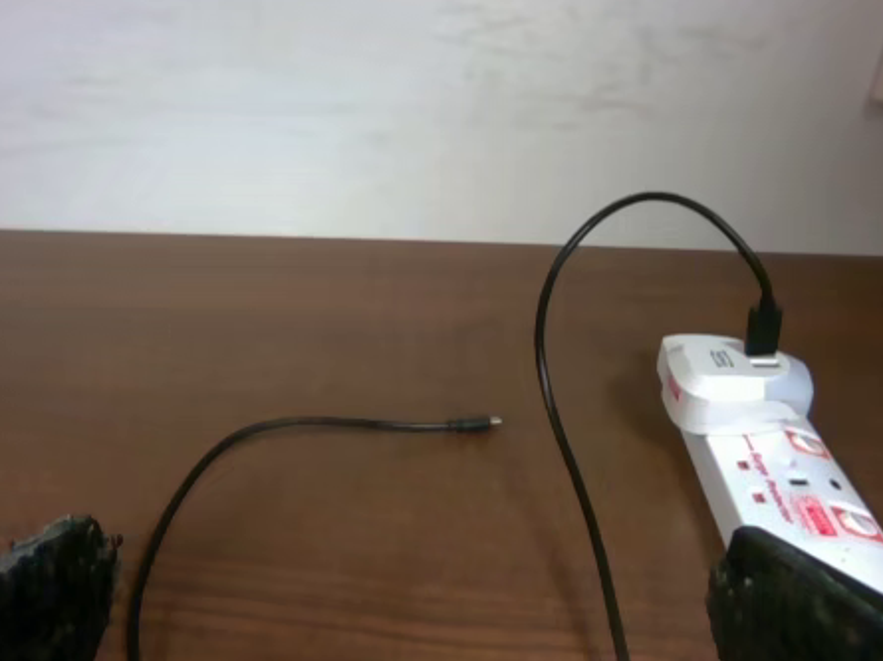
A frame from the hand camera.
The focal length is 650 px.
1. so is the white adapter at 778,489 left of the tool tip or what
no
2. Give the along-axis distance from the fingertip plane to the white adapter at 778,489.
around 6.7 in
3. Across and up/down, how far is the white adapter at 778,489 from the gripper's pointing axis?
right by 6.6 in, down by 5.0 in
